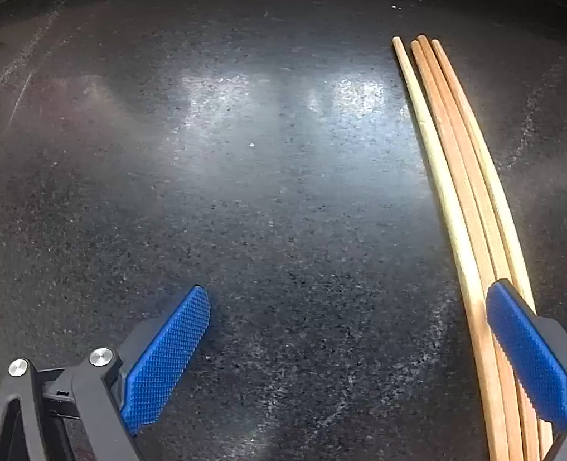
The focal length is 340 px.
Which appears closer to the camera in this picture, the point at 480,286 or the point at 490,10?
the point at 480,286

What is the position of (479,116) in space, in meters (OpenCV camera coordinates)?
(0.088, -0.050, 0.130)

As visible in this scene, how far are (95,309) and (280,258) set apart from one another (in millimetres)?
83

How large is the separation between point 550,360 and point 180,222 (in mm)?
130

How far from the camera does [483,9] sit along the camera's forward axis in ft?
0.47

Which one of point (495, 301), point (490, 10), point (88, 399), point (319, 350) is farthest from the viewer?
point (490, 10)

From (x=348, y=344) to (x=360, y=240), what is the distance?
0.126ft

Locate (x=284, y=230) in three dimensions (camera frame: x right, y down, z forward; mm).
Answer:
(0, 0, 127)

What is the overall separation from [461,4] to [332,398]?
0.21m

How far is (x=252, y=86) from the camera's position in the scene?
14.1 centimetres

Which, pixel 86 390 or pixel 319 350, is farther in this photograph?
pixel 319 350

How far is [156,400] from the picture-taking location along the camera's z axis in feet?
0.26

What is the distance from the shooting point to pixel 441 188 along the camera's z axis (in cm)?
12.3

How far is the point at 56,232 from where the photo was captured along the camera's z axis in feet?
0.45

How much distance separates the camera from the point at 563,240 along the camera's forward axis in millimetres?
115

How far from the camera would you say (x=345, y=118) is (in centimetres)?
13.5

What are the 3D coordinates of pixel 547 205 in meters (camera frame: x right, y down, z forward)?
(0.116, -0.008, 0.119)

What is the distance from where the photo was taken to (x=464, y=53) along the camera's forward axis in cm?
13.7

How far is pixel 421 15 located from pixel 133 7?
170 mm

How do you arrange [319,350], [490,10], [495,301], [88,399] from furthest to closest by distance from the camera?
1. [490,10]
2. [319,350]
3. [495,301]
4. [88,399]

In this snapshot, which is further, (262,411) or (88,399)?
(262,411)

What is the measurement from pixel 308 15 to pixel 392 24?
0.143ft

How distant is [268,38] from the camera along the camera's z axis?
14.7cm
